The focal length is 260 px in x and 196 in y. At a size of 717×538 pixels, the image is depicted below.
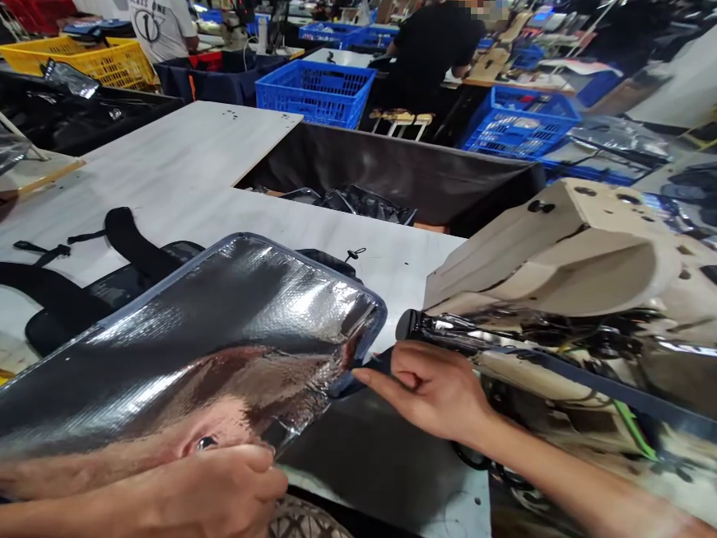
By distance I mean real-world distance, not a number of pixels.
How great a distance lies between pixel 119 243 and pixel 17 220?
0.295 metres

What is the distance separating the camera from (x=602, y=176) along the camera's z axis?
85.64 inches

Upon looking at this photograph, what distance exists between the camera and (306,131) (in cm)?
118.0

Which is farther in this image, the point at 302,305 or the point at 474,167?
the point at 474,167

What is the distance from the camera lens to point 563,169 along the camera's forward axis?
2.182 m

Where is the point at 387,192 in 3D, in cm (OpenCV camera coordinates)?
(14.4, -58.8, 154.5)

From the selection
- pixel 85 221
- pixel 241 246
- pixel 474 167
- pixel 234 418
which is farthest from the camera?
pixel 474 167

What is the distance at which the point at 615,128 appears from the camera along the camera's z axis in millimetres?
2177

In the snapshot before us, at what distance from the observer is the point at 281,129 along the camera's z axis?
3.481 ft

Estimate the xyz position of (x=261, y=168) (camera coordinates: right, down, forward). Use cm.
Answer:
(-60.3, -83.2, 145.0)

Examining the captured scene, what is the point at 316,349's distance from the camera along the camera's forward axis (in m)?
0.285

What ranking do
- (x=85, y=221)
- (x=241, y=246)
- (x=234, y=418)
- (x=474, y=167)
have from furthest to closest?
1. (x=474, y=167)
2. (x=85, y=221)
3. (x=241, y=246)
4. (x=234, y=418)

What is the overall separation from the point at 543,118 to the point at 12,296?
2618 mm

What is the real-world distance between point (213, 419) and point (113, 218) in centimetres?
66.9

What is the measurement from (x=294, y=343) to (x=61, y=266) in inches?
23.11

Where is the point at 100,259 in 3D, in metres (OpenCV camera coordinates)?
(-0.565, -0.026, 0.433)

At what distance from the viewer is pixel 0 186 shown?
0.461 metres

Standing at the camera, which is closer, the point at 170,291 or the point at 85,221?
the point at 170,291

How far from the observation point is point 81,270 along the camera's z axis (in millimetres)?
405

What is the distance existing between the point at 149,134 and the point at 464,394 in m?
1.446

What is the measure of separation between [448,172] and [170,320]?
4.917 ft

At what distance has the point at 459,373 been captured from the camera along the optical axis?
27.4 centimetres

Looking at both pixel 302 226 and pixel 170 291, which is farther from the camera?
pixel 302 226
